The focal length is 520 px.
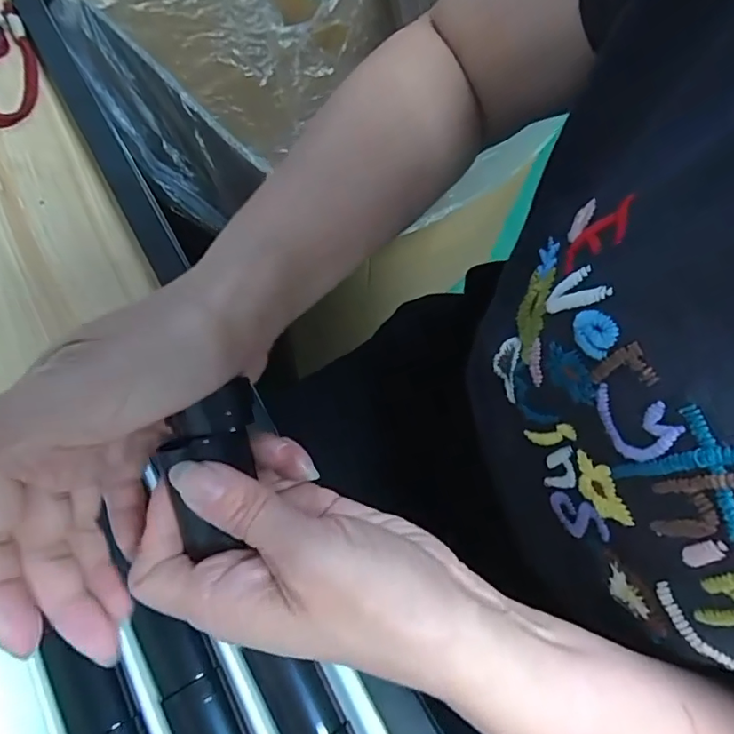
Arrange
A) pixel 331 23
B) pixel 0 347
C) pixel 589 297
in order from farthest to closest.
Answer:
pixel 331 23 → pixel 0 347 → pixel 589 297

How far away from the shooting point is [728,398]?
0.588 feet

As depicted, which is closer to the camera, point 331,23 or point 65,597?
point 65,597

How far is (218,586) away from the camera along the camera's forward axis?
181 mm

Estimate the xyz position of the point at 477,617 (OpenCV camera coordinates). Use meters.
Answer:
(0.038, 0.086, 0.177)

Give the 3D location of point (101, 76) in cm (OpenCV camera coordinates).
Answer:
(-29.6, -32.3, 58.3)

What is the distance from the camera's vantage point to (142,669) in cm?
26.9

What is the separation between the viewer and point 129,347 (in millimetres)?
168

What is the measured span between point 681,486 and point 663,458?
0.038ft

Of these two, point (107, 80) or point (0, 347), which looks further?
point (107, 80)

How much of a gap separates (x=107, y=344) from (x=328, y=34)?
77.1 centimetres

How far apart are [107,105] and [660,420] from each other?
0.64 m

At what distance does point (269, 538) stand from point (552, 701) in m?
0.11

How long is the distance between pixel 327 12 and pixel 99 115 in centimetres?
46.6

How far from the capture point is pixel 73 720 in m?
0.26

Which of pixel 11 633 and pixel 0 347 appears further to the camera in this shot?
pixel 0 347

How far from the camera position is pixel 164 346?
6.84 inches

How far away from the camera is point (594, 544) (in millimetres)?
259

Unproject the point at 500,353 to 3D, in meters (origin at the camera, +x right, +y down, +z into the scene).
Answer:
(0.081, -0.008, 0.318)

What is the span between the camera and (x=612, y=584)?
0.25 metres

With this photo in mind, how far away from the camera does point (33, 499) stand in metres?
0.19

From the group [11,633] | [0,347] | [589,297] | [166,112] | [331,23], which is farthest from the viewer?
[331,23]
